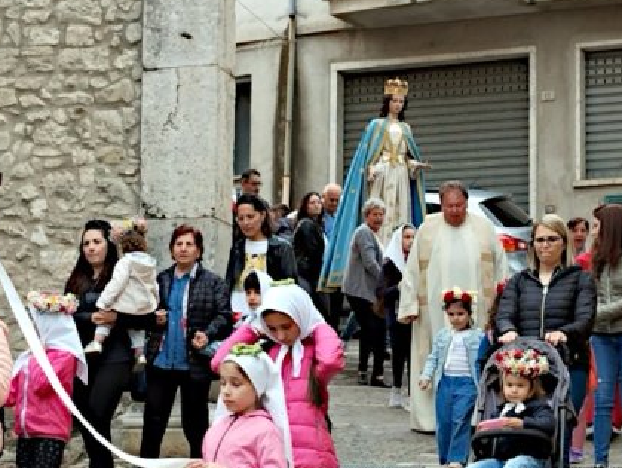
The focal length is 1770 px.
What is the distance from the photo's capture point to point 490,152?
85.6ft

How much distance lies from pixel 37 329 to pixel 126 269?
0.88 m

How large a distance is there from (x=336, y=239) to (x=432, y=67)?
9202 mm

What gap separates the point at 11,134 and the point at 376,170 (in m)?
5.21

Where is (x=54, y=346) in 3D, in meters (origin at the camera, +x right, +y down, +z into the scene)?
(-1.51, 0.66, 10.41)

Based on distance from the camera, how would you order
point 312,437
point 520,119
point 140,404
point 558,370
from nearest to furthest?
point 312,437, point 558,370, point 140,404, point 520,119

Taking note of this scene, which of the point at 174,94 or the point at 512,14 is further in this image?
the point at 512,14

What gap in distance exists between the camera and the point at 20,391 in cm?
1013

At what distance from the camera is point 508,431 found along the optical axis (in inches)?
357

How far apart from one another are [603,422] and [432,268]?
2.86 meters

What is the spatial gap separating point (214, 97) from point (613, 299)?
3608 mm

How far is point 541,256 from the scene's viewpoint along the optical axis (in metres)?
11.0

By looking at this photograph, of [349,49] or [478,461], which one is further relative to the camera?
[349,49]

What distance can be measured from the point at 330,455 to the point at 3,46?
6.79 metres

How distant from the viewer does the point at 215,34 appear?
1335cm

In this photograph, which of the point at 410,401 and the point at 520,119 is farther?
the point at 520,119

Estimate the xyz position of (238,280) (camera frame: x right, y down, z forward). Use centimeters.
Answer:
(-51, 32, 1244)

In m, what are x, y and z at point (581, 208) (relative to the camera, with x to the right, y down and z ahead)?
(3.85, -0.36, 25.11)

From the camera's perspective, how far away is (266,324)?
321 inches

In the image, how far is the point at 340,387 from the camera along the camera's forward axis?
16.9m

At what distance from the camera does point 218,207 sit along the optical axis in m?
13.3

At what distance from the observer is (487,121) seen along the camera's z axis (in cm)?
2617

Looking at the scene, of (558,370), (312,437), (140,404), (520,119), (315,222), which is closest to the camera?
(312,437)
